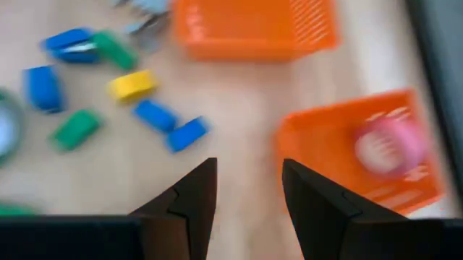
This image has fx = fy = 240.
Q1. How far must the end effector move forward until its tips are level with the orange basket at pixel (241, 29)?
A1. I'd say 183 mm.

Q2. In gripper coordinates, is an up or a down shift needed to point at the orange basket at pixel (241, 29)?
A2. Move the gripper up.

